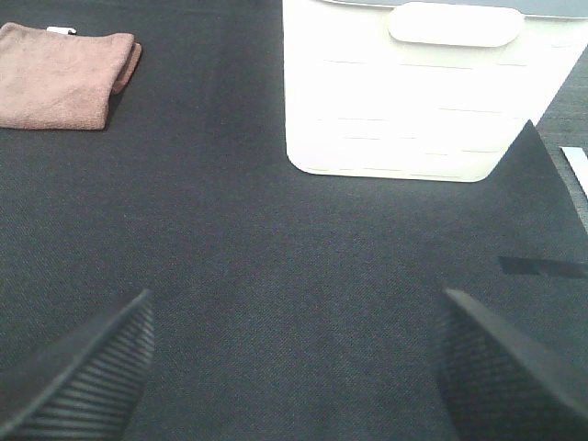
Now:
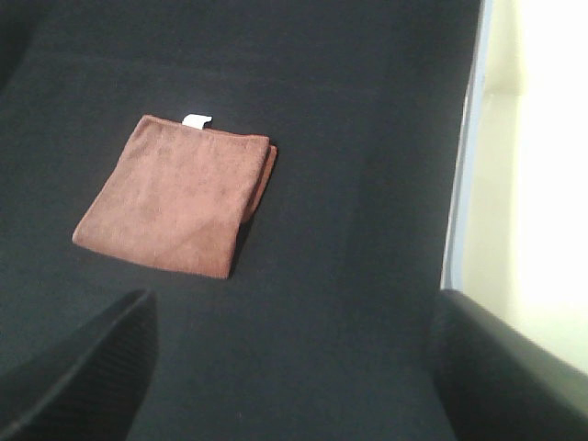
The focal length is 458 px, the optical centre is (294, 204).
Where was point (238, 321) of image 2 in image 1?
[115, 157]
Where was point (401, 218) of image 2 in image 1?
[253, 84]
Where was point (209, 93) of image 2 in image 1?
[72, 15]
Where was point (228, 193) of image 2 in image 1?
[97, 71]
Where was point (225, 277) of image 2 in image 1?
[101, 127]
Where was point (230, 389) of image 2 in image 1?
[111, 202]
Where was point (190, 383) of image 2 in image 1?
[70, 203]
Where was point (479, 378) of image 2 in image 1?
on the gripper
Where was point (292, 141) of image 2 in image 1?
[155, 43]
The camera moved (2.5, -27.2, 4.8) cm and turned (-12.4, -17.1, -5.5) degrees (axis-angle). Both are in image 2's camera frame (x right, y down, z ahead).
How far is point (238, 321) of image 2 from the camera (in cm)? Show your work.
Match in image 1: (115, 157)
Lens distortion: small
Corrected for the turn = (115, 157) rotated by (12.4, 17.1, 5.5) degrees = (265, 49)
Shift in y = 49 − 321 = -272 px
Pixels from centre = 49 − 204 = -155 px
Depth = (focal length × move down − pixels from centre × move ahead) / shift = (458 × (-27.2) − (-155) × 4.8) / (-272) = (-12457.6 − (-744)) / (-272) = -11713.6 / (-272) = 43.1 cm
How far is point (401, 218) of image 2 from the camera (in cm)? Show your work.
Match in image 1: (253, 84)
Lens distortion: small
Corrected for the turn = (253, 84) rotated by (12.4, 17.1, 5.5) degrees = (412, -32)
Shift in y = -32 − 218 = -250 px
Pixels from centre = -32 − 204 = -236 px
Depth = (focal length × move down − pixels from centre × move ahead) / shift = (458 × (-27.2) − (-236) × 4.8) / (-250) = (-12457.6 − (-1132.8)) / (-250) = -11324.8 / (-250) = 45.3 cm
